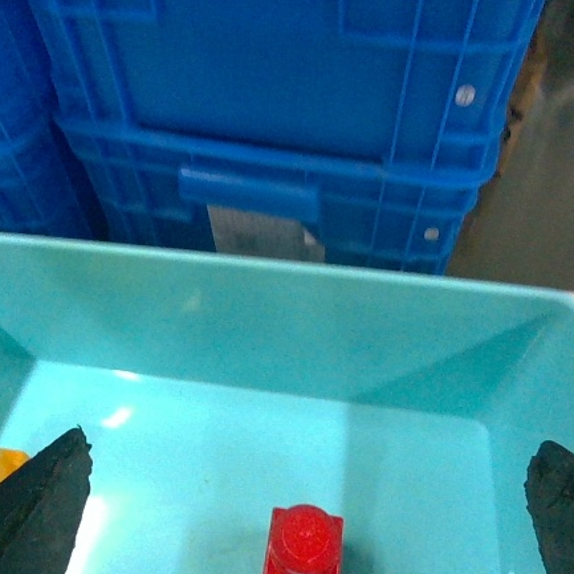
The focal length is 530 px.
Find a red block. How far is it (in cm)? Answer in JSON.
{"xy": [304, 554], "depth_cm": 20.9}
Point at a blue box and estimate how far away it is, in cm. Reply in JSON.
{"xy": [292, 93], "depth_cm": 33.7}
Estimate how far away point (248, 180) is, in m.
0.382
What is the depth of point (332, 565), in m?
0.215
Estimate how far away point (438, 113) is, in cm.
32.3
